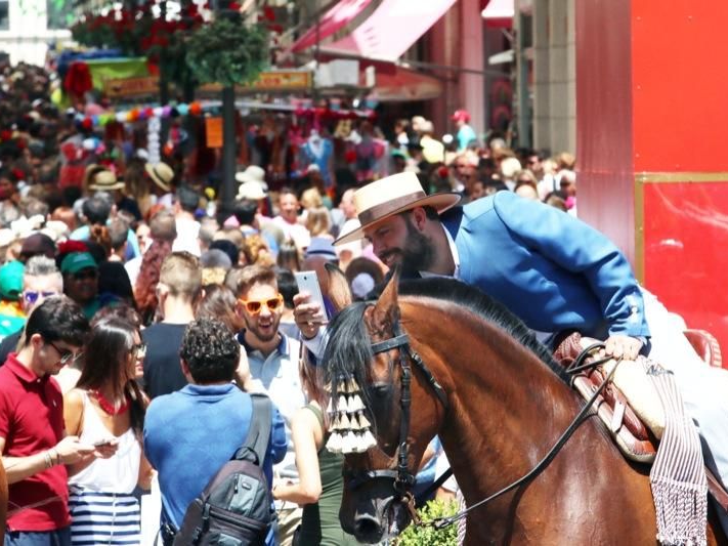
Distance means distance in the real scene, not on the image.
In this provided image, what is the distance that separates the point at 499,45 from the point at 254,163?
21.7 metres

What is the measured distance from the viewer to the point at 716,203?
434 inches

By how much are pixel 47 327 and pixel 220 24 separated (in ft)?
40.0

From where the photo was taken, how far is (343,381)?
242 inches

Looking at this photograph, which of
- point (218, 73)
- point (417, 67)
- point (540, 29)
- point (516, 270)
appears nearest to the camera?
point (516, 270)

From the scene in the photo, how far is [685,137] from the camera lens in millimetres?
10979

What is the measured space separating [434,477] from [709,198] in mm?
2128

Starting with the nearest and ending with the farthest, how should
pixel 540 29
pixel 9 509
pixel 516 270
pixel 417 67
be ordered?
pixel 516 270 < pixel 9 509 < pixel 540 29 < pixel 417 67

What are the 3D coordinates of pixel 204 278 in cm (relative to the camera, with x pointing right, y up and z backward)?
(-103, -3, -1358)

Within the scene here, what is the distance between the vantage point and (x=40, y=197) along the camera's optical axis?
2289cm

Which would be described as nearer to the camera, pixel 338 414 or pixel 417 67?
pixel 338 414

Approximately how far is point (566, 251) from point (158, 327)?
4347mm

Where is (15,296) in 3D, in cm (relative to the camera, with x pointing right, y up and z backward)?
(-219, -15, -1327)

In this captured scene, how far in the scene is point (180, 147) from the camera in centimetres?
2700

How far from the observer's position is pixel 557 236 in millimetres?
7131

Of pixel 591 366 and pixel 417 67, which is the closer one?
pixel 591 366

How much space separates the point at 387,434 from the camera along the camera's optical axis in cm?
618

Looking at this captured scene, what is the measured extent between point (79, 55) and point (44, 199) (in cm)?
1144

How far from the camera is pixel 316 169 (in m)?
26.9

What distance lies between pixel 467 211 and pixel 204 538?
5.41 ft

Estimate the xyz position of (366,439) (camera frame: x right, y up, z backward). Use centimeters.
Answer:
(1, -48, -606)

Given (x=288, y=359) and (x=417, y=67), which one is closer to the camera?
(x=288, y=359)

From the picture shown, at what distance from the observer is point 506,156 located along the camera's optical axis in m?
26.9
